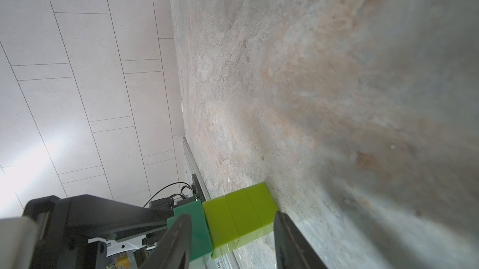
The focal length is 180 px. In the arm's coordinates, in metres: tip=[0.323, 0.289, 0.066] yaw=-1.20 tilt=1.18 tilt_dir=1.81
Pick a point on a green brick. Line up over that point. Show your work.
Green brick: at (218, 217)
Spot straight below the gripper: (307, 193)
Gap right in the image ≈ -0.035 m
Gap up in the image ≈ -0.035 m
Image right, in the arm's axes = (cos(yaw), sin(yaw)) = (cos(-1.20), sin(-1.20)) = (0.362, -0.932)
Image up, in the arm's axes = (-sin(yaw), cos(yaw)) = (0.932, 0.362)
Move = gap right × image right + gap up × image up = -0.035 × (0.362, -0.932) + (-0.035) × (0.932, 0.362) = (-0.045, 0.020) m
Goal = tip + move = (0.323, 0.289) + (-0.045, 0.020) = (0.278, 0.309) m
Length of the move = √((-0.045)² + 0.020²) = 0.049 m
Lined up before moving (within 0.02 m)? 0.049 ≥ 0.02, so no
